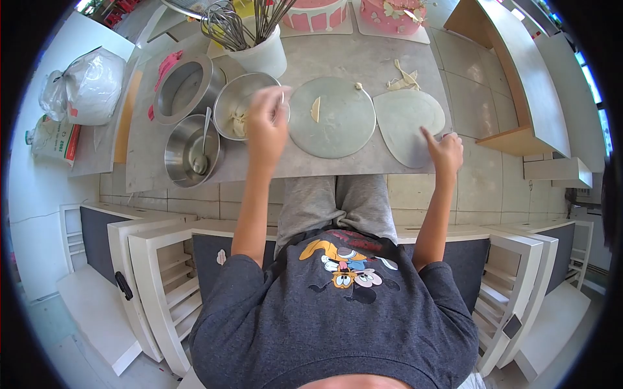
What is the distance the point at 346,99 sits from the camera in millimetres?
389

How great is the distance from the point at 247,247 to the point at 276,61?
0.383 metres

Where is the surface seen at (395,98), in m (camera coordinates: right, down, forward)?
(0.186, -0.232, 0.379)

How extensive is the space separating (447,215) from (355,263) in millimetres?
202

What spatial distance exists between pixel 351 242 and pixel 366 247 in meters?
0.031

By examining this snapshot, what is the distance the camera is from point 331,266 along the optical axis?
0.286 m

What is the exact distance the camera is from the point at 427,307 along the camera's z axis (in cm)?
18.4

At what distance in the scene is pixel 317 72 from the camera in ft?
1.296

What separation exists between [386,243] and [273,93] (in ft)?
1.112

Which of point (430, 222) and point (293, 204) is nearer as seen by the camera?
point (430, 222)

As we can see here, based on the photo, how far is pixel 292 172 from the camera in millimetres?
414

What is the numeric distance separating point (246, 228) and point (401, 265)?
0.272 metres

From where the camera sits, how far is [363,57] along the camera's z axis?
0.378m

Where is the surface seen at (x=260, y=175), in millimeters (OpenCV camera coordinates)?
(-76, -38, 287)

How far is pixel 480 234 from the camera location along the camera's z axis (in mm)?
616

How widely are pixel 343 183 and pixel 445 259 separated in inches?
18.98

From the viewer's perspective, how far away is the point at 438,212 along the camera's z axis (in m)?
0.315

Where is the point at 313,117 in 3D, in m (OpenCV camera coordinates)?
(0.004, -0.178, 0.398)

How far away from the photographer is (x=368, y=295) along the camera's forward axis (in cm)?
21.4
